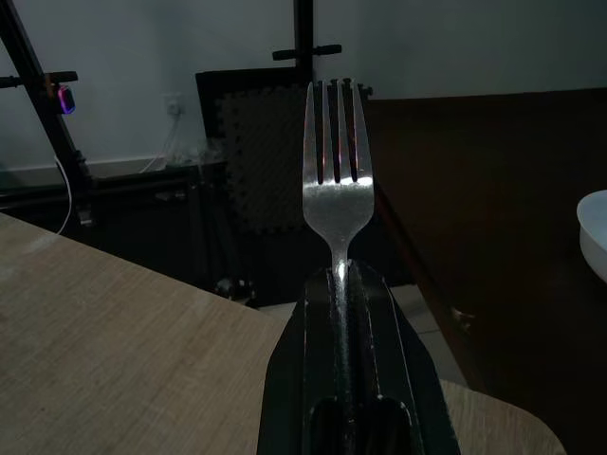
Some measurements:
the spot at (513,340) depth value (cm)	30
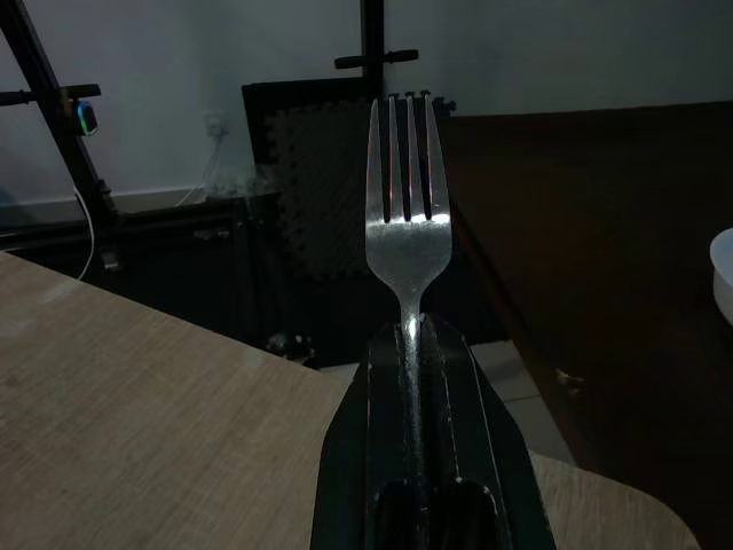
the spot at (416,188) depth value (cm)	12
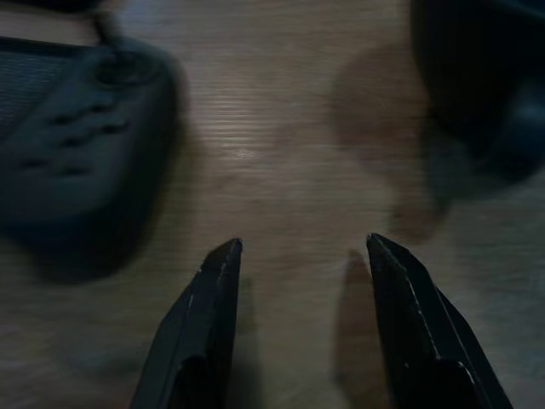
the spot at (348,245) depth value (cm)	12
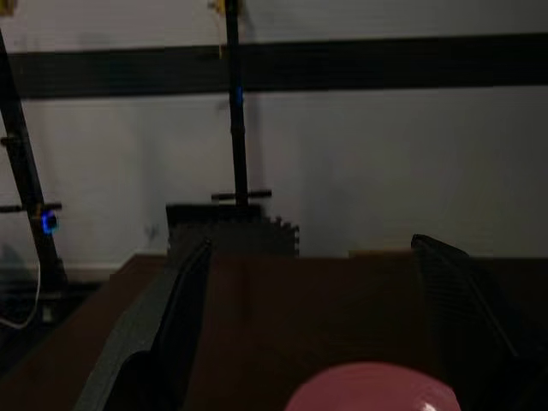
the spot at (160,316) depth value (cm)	7
